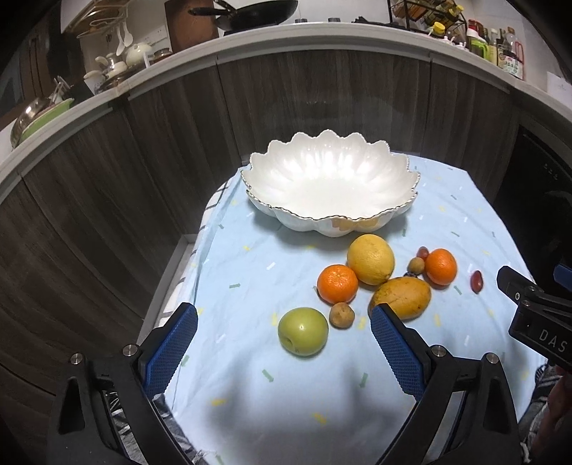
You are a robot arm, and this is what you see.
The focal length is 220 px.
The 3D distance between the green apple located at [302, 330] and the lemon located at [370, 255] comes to 11 cm.
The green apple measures 5 cm across.
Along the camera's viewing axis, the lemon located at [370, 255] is 22 cm out.
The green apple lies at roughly 18 cm from the camera.
